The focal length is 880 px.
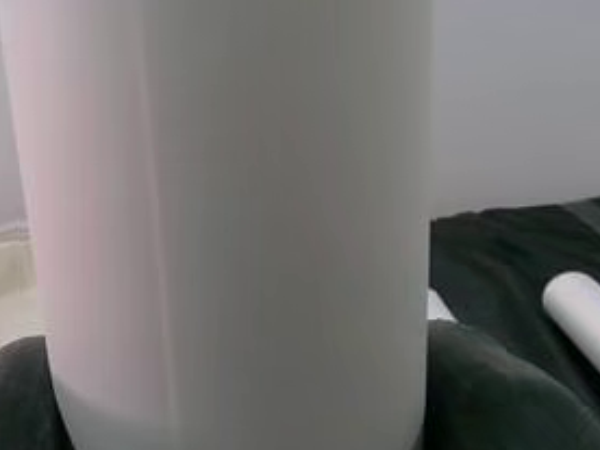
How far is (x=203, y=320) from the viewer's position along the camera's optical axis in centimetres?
6.6

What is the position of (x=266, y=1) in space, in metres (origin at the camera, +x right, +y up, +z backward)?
(-0.003, 0.015, -0.062)

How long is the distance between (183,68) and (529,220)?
0.570 m

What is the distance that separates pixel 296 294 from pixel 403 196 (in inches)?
0.47

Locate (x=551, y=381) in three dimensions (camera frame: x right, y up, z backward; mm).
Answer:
(20, -13, -75)

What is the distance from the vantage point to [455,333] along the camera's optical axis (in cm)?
8.4

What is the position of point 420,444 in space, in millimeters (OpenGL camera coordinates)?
(10, -19, -78)

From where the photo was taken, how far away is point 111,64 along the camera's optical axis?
0.205 feet

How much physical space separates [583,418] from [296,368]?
2.3 centimetres

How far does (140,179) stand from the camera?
0.064m

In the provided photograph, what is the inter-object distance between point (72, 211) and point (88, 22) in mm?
14

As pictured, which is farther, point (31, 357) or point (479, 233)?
point (479, 233)

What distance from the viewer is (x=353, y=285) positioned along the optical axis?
2.73 inches

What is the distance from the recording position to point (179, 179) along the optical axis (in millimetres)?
64

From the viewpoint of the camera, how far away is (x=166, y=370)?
0.067 meters

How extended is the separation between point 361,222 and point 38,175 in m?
0.026

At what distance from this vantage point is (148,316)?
0.066 m

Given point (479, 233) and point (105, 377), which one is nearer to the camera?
point (105, 377)

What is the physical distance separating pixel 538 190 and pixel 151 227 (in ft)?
1.881

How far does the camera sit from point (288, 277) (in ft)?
0.218
